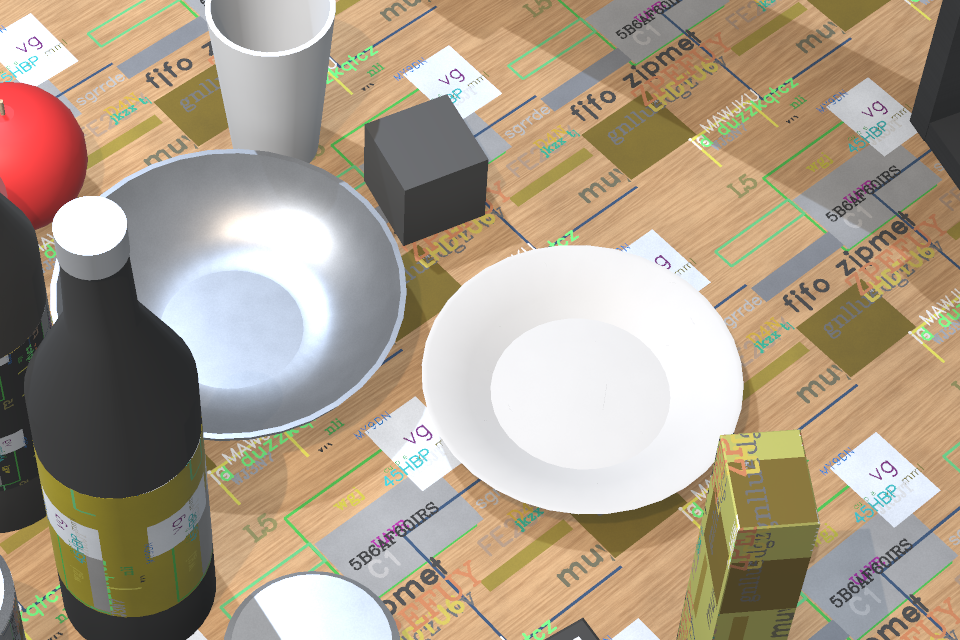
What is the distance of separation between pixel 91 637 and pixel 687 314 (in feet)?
1.169

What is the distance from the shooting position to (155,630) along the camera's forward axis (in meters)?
1.273

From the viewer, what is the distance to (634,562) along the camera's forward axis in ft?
4.369

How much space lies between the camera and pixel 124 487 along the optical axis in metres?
1.161

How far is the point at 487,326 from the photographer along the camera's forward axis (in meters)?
1.397

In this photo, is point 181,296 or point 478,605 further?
point 181,296

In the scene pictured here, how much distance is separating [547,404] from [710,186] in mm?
176

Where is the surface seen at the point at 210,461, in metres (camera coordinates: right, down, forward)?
(-0.138, 0.073, 1.356)

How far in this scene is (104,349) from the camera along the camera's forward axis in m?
1.109

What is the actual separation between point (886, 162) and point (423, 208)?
268mm

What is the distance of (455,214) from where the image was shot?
4.717 feet

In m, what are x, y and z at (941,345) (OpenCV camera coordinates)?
(0.247, 0.014, 1.415)

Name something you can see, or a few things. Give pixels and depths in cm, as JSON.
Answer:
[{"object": "bowl", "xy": [262, 283], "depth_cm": 141.5}, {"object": "plate", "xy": [582, 379], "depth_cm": 138.8}]

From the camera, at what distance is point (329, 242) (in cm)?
141.7

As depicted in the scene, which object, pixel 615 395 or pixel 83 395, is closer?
pixel 83 395

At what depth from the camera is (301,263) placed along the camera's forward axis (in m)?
1.420

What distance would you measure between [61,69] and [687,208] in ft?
1.191
